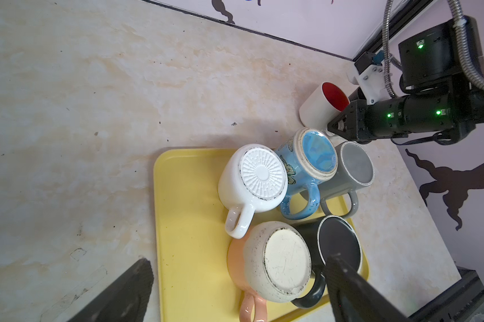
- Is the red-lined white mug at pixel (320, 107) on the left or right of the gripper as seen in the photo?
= right
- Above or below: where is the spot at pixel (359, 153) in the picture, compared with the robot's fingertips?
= above
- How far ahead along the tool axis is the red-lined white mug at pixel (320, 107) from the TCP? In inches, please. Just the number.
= 14.3
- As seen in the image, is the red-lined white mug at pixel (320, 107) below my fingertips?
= no
